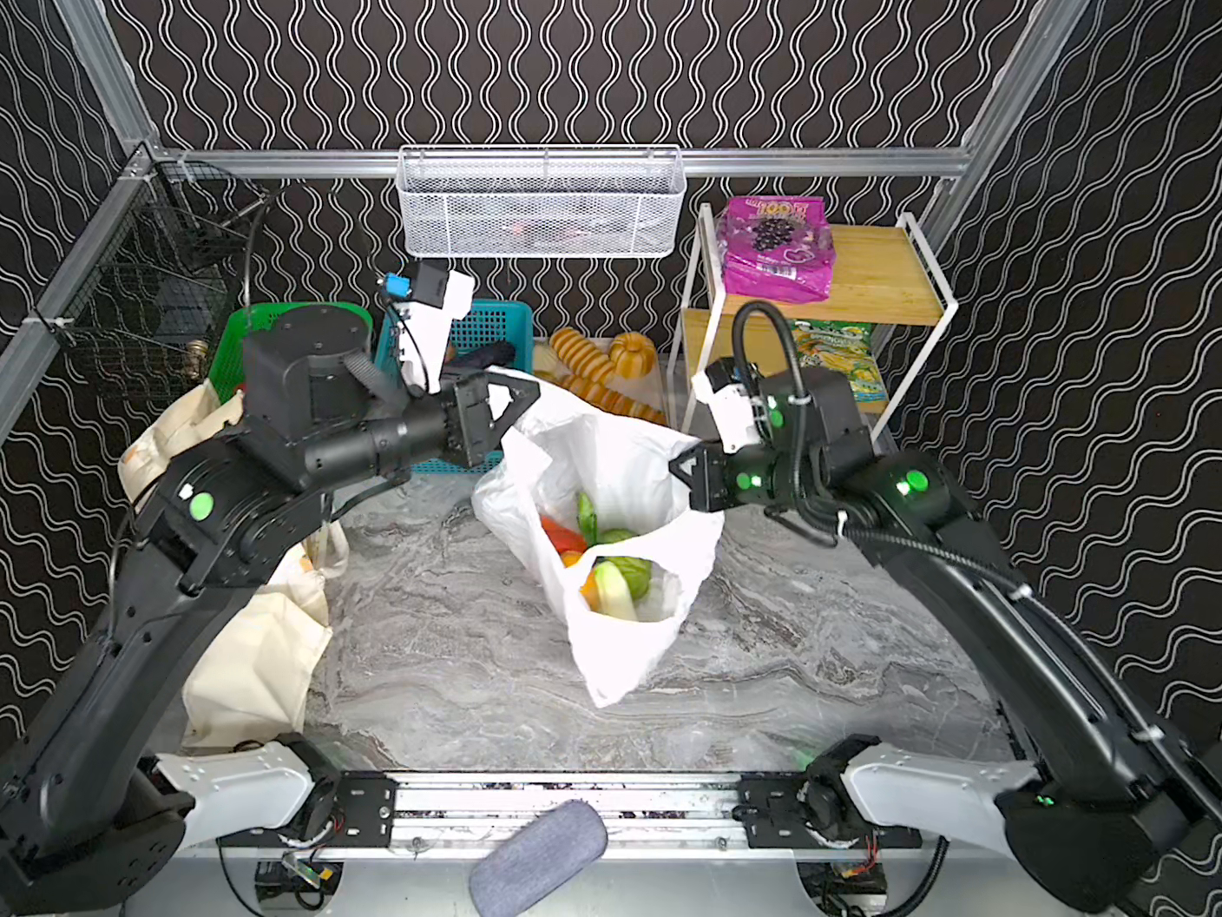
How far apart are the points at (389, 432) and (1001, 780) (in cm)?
53.6
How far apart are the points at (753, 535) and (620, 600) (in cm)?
32.1
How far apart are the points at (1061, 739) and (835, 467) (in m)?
0.218
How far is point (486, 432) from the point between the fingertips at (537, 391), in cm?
6.6
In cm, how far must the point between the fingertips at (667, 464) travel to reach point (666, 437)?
7.1
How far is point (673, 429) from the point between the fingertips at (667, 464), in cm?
7.7
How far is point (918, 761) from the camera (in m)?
0.592
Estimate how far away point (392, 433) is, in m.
0.443
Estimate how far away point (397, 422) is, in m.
0.446
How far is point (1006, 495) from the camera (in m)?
0.882
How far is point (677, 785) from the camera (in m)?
0.793
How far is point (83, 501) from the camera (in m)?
0.815
